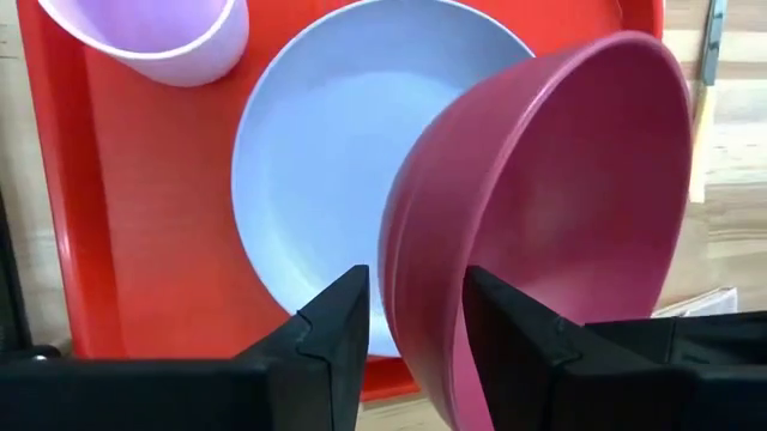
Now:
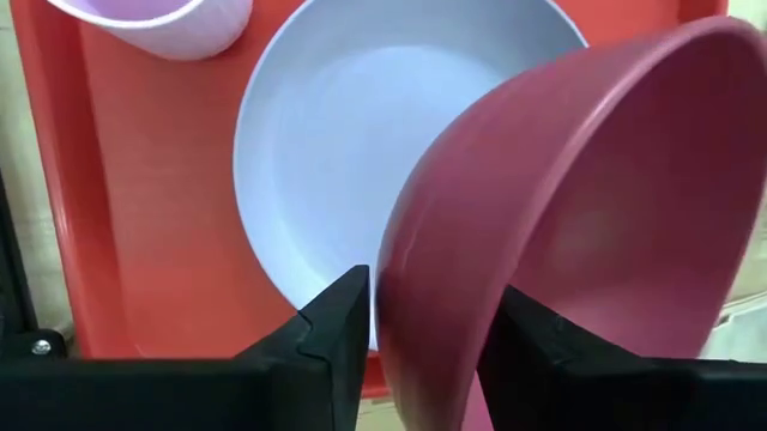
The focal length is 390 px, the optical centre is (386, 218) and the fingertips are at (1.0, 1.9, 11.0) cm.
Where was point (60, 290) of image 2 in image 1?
[57, 307]
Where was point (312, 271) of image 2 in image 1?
[303, 279]
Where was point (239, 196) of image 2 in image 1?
[237, 210]
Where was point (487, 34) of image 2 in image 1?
[451, 56]
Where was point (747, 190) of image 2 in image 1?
[673, 178]
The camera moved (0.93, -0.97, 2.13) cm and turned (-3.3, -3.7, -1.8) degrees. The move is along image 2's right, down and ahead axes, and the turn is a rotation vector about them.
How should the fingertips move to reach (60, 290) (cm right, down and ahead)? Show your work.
Same point in image 1: (57, 307)
Lens distortion: small
With the camera's turn undone = (57, 307) rotated by (3.3, 3.7, 1.8) degrees = (99, 271)
Shift in x = 99 − 60 = 39 px
Pixels from centre = 99 − 386 = -287 px
Depth = (focal length × move right − pixels from centre × move ahead) / shift = (390 × 0.93 − (-287) × 2.13) / 39 = (362.7 − (-611.31)) / 39 = 974.01 / 39 = 25.0 cm
Right of the camera ≈ -21.2 cm
Down from the camera ≈ 4.7 cm
Offset = (right, down, depth) − fingertips = (-21.2, 4.7, 25.0) − (1.0, 1.9, 11.0) = (-22.2, 2.8, 14.0) cm
Between the fingers? no
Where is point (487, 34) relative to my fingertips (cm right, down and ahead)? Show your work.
Same point in image 1: (451, 56)
Lens distortion: small
With the camera's turn undone = (451, 56) rotated by (3.3, 3.7, 1.8) degrees = (485, 29)
Shift in y = 29 − 34 = -5 px, too small to triangulate
Estimated depth ≈ 25.8 cm
Right of the camera ≈ 6.8 cm
Down from the camera ≈ -12.4 cm
Offset = (right, down, depth) − fingertips = (6.8, -12.4, 25.8) − (1.0, 1.9, 11.0) = (5.8, -14.3, 14.8) cm
Between the fingers? no
